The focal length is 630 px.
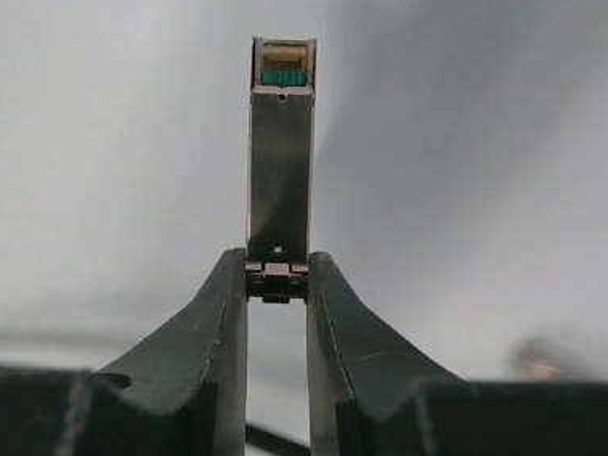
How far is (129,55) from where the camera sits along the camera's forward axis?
18.0 cm

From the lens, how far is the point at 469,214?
0.18 meters

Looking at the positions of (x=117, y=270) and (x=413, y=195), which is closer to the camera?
(x=413, y=195)

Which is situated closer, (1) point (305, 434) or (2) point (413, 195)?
(2) point (413, 195)

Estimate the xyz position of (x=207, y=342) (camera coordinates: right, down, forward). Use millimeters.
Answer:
(-14, 16, 90)

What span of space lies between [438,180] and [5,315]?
156 mm

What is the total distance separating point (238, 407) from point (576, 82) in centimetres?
12.0

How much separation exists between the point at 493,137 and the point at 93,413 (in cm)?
14.9

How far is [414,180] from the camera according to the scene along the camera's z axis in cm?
17.6

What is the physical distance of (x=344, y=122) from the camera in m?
0.17

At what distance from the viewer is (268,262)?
130mm

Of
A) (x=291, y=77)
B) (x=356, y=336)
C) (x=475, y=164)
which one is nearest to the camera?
(x=356, y=336)

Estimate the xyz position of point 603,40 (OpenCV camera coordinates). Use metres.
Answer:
(0.075, -0.046, 0.155)

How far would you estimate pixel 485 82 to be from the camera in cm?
16.3

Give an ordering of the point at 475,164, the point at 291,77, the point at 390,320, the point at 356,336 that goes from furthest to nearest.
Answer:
the point at 390,320 → the point at 475,164 → the point at 291,77 → the point at 356,336

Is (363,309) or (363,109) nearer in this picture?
(363,309)

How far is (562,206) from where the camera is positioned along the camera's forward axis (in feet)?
0.56

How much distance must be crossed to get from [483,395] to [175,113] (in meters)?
0.16

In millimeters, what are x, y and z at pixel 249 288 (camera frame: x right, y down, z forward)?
(-11, 12, 130)

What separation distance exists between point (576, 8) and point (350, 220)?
8.1cm

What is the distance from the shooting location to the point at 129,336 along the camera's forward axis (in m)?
0.21

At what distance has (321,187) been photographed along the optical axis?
181mm

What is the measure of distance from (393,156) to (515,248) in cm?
4.3
